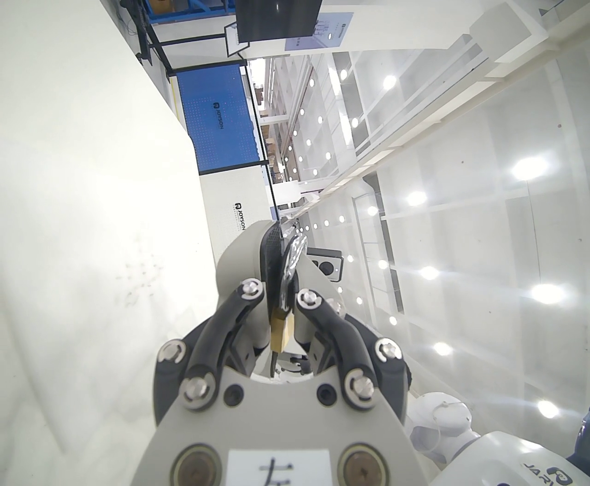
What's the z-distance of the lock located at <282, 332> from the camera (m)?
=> 0.12 m.
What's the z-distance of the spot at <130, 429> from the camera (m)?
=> 0.18 m.
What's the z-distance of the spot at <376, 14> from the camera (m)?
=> 2.50 m.
